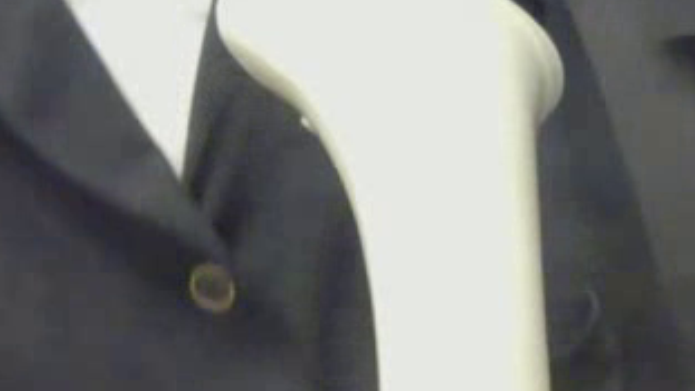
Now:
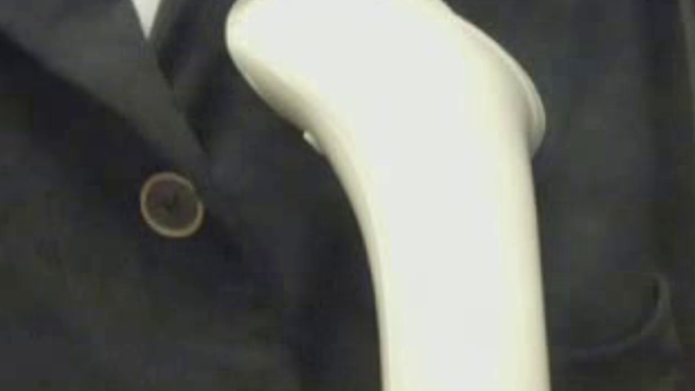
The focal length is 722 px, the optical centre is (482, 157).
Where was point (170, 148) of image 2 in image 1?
[205, 249]
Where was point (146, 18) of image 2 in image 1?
[176, 162]
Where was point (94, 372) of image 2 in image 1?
out of view
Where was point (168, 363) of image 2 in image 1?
out of view
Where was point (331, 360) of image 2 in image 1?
out of view
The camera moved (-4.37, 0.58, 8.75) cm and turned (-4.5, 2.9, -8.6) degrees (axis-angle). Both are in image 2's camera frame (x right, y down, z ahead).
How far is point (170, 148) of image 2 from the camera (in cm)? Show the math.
In image 1: (205, 249)
Lens distortion: too large to triangulate
Depth by eye ≈ 18.5 cm
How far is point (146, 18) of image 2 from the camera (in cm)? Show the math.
In image 1: (176, 162)
Lens distortion: too large to triangulate
Depth by eye ≈ 19.3 cm
